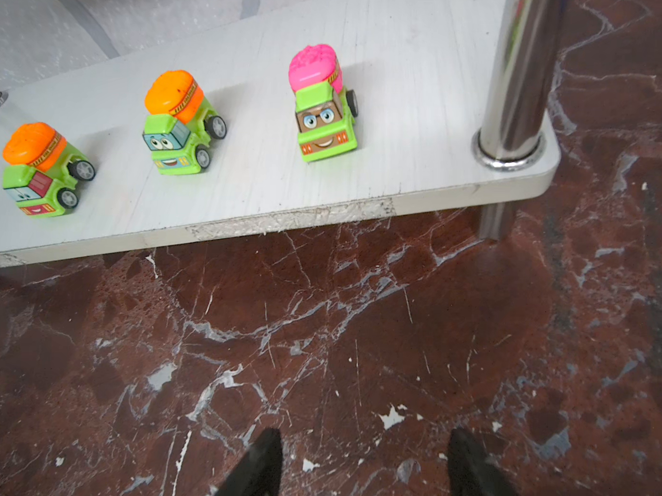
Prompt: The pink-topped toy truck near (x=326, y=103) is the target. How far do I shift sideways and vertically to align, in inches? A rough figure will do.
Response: Left by 1 inch and up by 3 inches

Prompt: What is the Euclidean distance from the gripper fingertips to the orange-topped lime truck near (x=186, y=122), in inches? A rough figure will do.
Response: About 7 inches

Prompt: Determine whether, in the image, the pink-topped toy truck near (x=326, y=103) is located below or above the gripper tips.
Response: Above

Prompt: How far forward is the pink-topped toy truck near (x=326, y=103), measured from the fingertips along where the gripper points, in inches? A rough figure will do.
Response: About 4 inches

